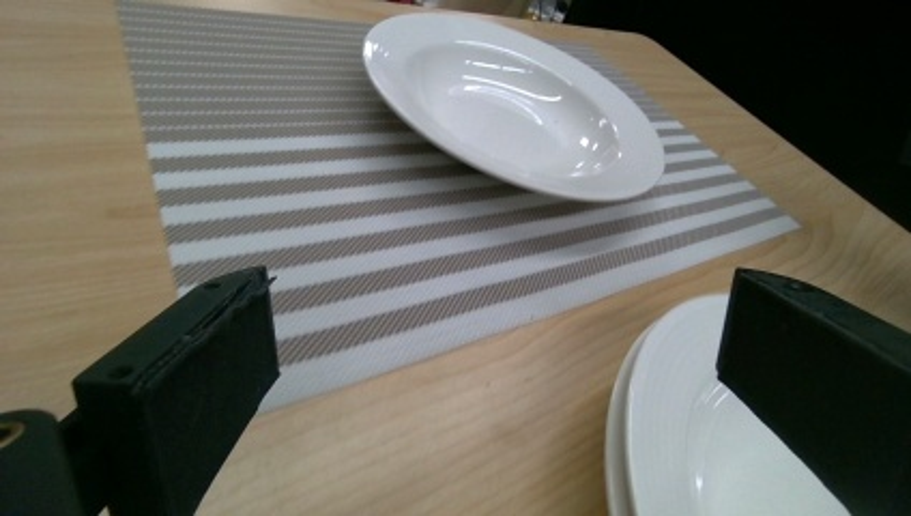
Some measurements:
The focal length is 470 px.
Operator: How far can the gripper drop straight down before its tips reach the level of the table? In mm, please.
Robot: The drop is 84 millimeters.
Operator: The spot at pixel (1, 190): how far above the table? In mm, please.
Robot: Its height is 0 millimeters.
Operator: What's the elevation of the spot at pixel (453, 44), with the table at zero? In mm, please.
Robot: It's 27 millimeters up.
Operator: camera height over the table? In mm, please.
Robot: It's 165 millimeters up.
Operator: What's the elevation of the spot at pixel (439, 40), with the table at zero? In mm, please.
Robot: It's 28 millimeters up.
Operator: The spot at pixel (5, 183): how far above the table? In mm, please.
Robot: It's 0 millimeters up.
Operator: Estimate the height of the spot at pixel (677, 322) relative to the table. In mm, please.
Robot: It's 52 millimeters up.
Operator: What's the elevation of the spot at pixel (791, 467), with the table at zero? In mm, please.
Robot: Its height is 24 millimeters.
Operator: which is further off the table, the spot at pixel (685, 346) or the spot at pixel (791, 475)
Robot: It's the spot at pixel (685, 346).
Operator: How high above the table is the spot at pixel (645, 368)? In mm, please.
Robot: It's 48 millimeters up.
